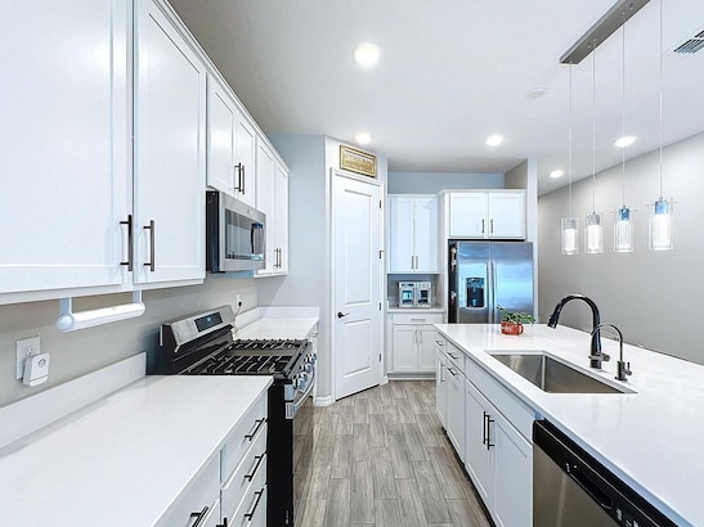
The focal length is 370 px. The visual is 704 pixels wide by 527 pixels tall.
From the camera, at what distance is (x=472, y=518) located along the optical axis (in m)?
2.08

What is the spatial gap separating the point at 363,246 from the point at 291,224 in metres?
0.86

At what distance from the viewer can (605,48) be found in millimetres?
2285

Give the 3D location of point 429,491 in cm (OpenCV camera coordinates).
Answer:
(49, 144, 233)

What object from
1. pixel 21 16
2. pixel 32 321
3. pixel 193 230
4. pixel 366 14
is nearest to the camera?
pixel 21 16

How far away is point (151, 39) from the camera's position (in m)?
1.30

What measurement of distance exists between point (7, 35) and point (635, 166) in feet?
19.2

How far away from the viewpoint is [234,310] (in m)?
3.15

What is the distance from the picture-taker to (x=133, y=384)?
5.38 ft

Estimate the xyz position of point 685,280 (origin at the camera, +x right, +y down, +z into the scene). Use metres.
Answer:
(3.52, 0.18, 3.86)

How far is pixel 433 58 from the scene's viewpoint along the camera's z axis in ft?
7.88

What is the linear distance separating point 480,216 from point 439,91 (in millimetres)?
2227

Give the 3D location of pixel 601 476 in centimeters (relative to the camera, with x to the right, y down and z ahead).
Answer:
(72, 61, 105)

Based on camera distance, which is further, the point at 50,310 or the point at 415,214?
the point at 415,214

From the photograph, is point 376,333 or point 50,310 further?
point 376,333

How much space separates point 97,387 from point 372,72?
7.87ft

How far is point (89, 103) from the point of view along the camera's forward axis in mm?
1001

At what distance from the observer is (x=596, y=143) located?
4.09 meters

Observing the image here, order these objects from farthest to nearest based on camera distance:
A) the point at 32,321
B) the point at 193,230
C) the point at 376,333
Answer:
the point at 376,333
the point at 193,230
the point at 32,321

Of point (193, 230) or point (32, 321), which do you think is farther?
point (193, 230)

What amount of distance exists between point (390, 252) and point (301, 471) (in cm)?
309

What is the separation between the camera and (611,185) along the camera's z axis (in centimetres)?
518

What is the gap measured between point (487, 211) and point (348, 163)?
6.32ft
